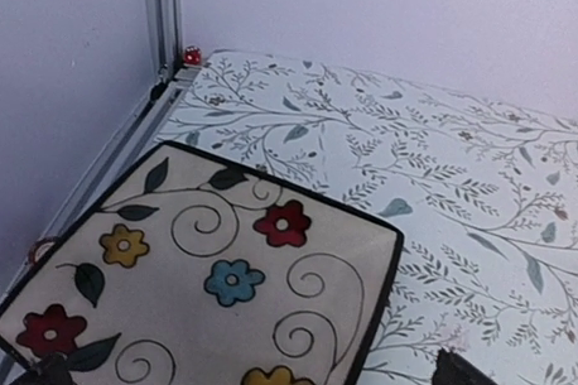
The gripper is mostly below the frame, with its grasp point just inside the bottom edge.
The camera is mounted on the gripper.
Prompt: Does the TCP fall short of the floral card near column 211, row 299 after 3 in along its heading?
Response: Yes

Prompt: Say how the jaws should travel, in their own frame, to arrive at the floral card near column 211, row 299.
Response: 26 mm left, 103 mm down and 138 mm forward

